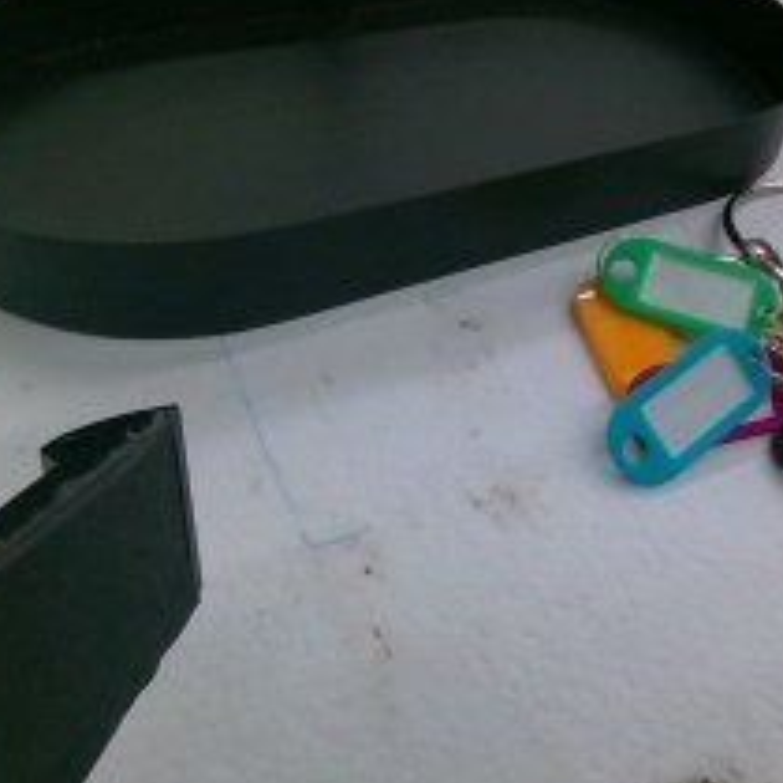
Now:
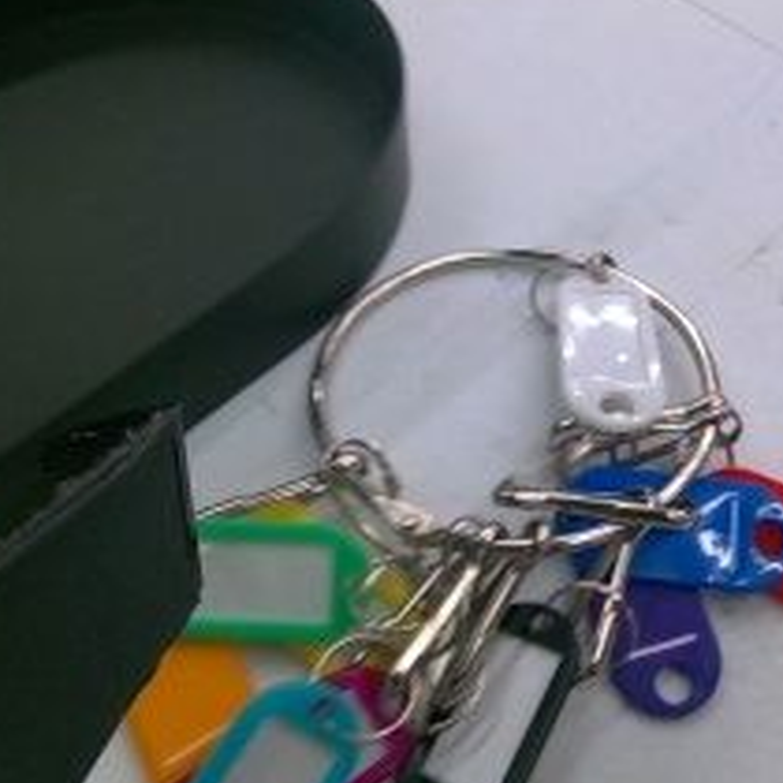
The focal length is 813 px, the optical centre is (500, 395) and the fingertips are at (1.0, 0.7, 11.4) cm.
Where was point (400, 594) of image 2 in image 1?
out of view
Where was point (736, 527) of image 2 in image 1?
out of view
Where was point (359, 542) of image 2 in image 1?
[774, 286]
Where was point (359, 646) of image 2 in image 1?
[774, 340]
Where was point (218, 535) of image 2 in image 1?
[680, 256]
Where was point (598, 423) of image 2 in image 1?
out of view
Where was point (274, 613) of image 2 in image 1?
[708, 315]
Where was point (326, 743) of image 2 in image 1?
[748, 378]
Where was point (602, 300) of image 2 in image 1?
out of view
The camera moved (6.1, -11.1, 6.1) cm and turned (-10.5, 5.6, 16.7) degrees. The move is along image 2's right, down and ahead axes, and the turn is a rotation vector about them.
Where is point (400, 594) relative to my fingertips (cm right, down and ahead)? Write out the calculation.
Same point in image 1: out of view, so can't triangulate
Estimated depth ≈ 14.9 cm
Right of the camera = (x - centre x) * depth / focal length = (400 - 500) * 14.9 / 813 = -1.8 cm
Down from the camera = (y - centre y) * depth / focal length = (594 - 395) * 14.9 / 813 = 3.6 cm
From the fingertips = (right, down, depth) - fingertips = (-1.8, 3.6, 14.9) - (1.0, 0.7, 11.4) = (-2.8, 2.9, 3.5) cm
Between the fingers? no
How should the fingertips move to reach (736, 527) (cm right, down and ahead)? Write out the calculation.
Same point in image 1: out of view, so can't triangulate
Estimated depth ≈ 15.9 cm
Right of the camera = (x - centre x) * depth / focal length = (736 - 500) * 15.9 / 813 = 4.6 cm
Down from the camera = (y - centre y) * depth / focal length = (527 - 395) * 15.9 / 813 = 2.6 cm
From the fingertips = (right, down, depth) - fingertips = (4.6, 2.6, 15.9) - (1.0, 0.7, 11.4) = (3.6, 1.9, 4.5) cm
Between the fingers? no
